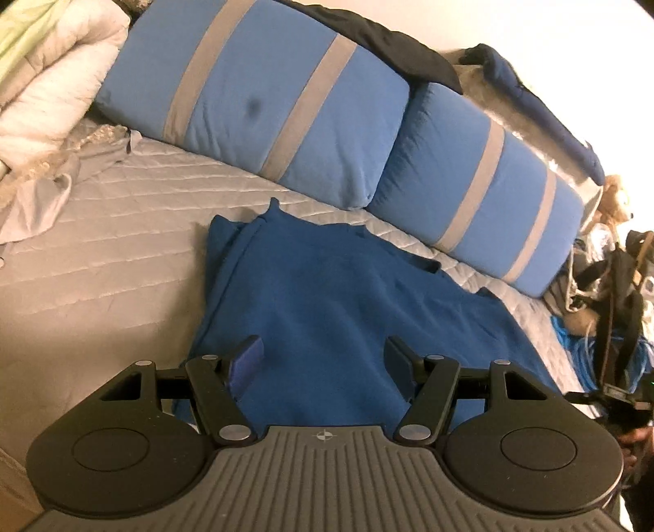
### Which one is more distant from the lens: the dark blue shirt at (335, 299) or the surface at (364, 180)?
The surface at (364, 180)

### Estimate how far from the lens the surface at (542, 251) is.
Approx. 581 mm

### Give me the range from the camera to the surface at (441, 235).
Approx. 563 mm

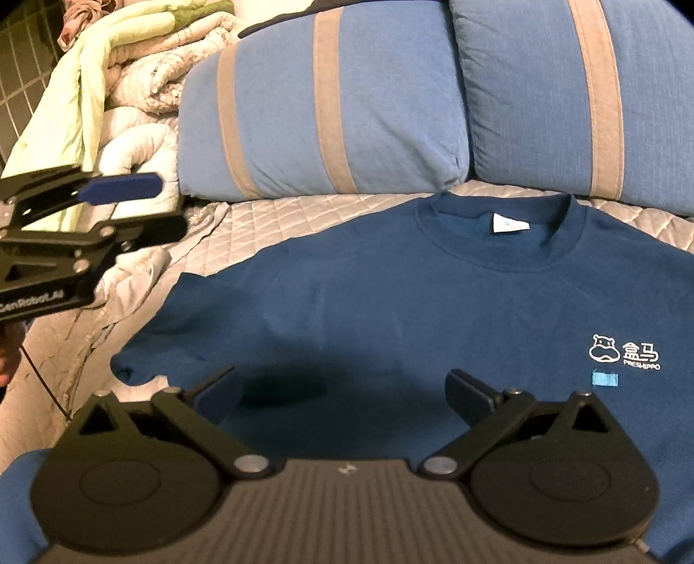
### Which one is more distant from the lens: the white label at (510, 226) or the quilted cover at (304, 217)?
The quilted cover

### Estimate how far from the lens the sweatshirt at (434, 313) is.
Approx. 277 mm

### Give me the range from the camera to the surface at (578, 107).
Approx. 255 mm

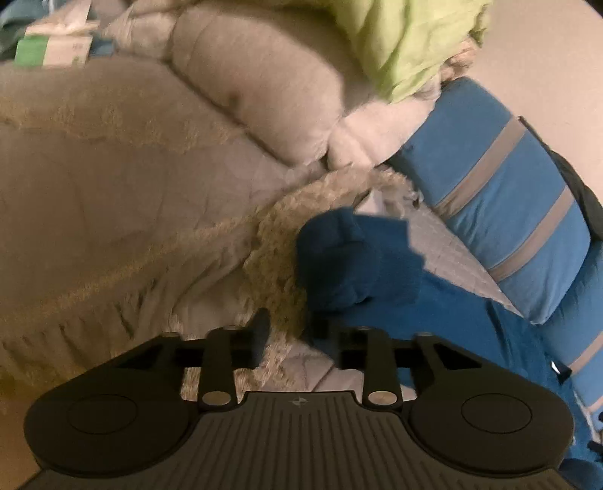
### Which one is more distant from the lens: the surface at (352, 202) or the surface at (176, 271)?
The surface at (352, 202)

### Estimate how far from the lens the surface at (76, 249) is.
Approx. 153 mm

### Give me the range from the camera to the fuzzy blanket at (271, 256).
Approx. 222 mm

